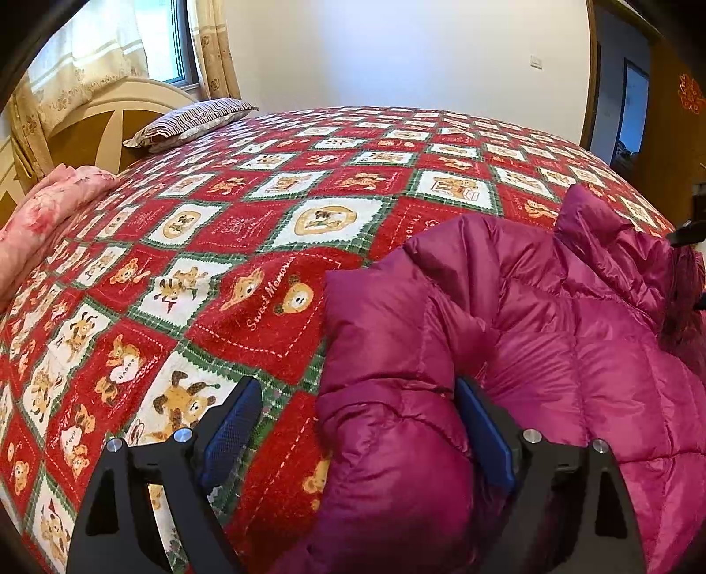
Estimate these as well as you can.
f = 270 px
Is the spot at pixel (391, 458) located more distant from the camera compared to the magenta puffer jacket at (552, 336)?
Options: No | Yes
No
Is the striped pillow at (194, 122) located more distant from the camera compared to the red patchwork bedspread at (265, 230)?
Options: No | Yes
Yes
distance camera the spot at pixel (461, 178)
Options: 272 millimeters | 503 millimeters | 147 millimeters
272 millimeters
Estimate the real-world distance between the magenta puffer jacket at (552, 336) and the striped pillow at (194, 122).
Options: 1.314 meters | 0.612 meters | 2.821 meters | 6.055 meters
1.314 meters
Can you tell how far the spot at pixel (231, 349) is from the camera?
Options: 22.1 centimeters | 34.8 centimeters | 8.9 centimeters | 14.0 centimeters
14.0 centimeters
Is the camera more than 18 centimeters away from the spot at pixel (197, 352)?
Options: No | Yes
No
